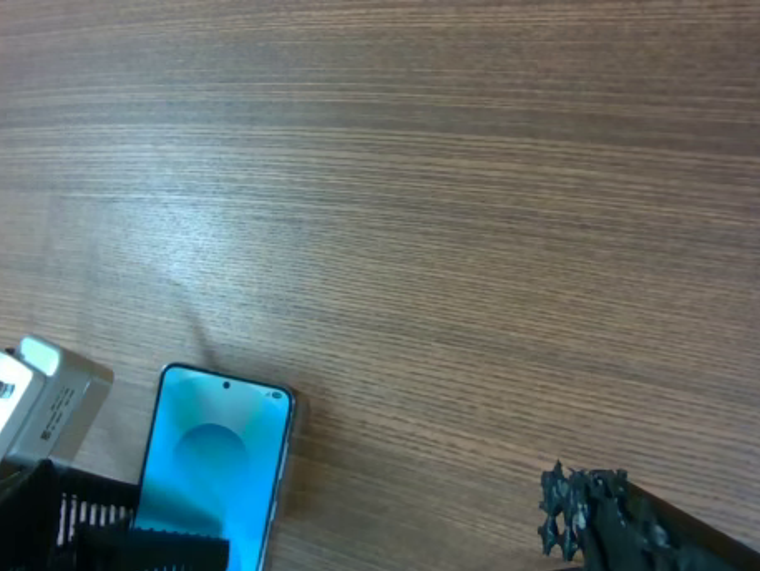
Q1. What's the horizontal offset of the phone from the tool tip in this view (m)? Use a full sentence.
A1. To be in line with the phone, the fingertips should slide 0.051 m to the left.

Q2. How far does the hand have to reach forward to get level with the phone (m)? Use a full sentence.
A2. Along the tool axis, the phone sits beyond the tool tip by 0.135 m.

